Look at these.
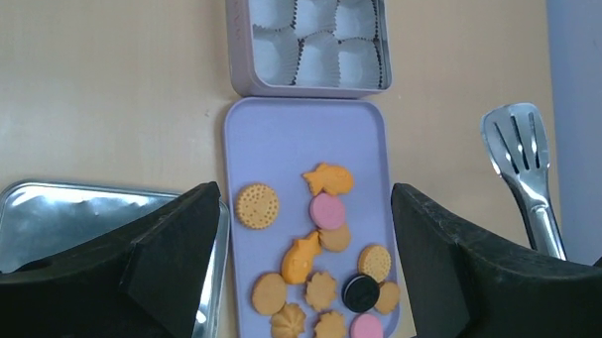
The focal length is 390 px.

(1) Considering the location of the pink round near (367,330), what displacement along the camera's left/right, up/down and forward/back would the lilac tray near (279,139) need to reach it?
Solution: 10.4 cm right, 23.2 cm down, 2.7 cm forward
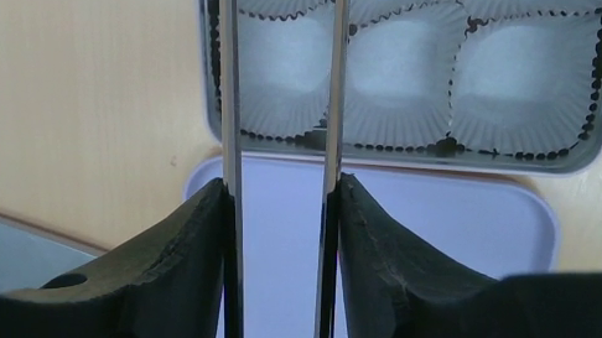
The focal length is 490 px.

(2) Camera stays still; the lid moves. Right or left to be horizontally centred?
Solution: left
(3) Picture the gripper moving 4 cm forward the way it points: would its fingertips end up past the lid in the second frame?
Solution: no
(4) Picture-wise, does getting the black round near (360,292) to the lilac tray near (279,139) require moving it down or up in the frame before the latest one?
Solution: up
